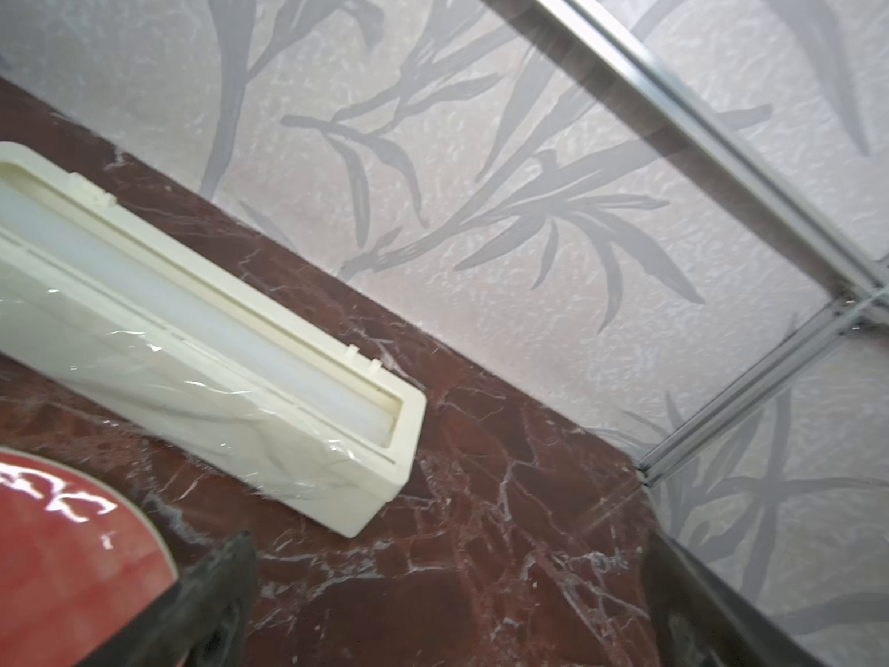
Suppose the robot wants the plate at <41, 560> to leave its view as fast as possible. Should it rotate the camera left or right? -> Right.
Which image direction, left or right, takes a centred tool toward the plate at <41, 560>? -> Left.
